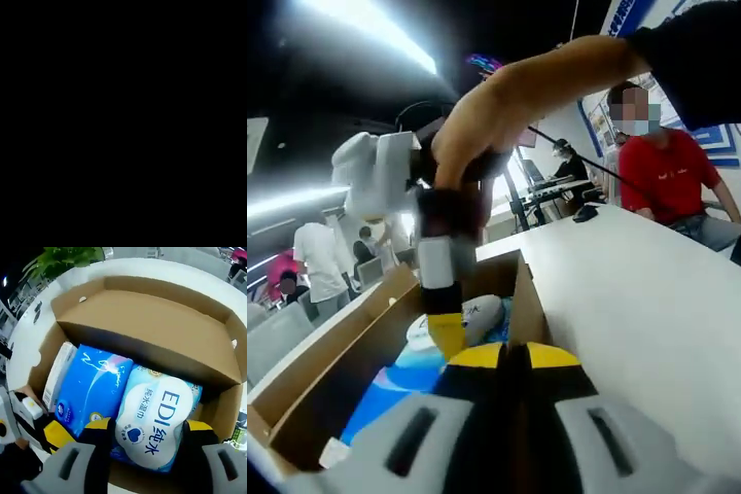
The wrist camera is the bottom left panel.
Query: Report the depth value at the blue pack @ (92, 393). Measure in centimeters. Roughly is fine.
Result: 13 cm
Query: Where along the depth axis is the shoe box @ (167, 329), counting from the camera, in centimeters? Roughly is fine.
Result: 11 cm
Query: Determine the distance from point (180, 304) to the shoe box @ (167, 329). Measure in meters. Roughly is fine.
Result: 0.11 m
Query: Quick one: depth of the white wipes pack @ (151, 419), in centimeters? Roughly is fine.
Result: 10 cm
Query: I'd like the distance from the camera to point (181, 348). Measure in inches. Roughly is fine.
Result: 4 in
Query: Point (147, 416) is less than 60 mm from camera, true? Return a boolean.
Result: false
